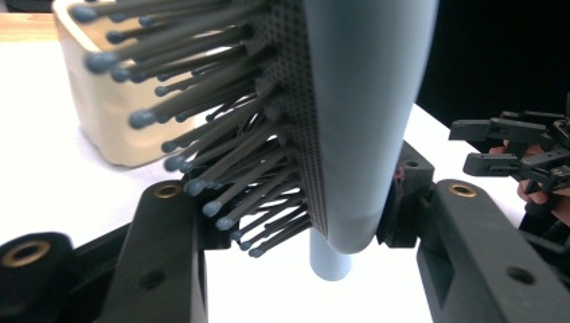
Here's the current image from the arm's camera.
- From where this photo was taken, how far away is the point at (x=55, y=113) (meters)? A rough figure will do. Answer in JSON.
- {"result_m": 0.26}
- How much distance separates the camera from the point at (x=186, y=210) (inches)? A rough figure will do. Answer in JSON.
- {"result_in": 3}
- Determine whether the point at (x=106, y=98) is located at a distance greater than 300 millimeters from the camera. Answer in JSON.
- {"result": false}
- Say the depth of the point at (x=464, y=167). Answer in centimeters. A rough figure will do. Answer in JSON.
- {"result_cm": 28}
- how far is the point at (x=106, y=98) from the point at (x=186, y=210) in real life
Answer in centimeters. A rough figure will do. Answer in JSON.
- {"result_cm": 16}
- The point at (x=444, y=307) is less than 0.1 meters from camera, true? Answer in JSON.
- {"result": true}
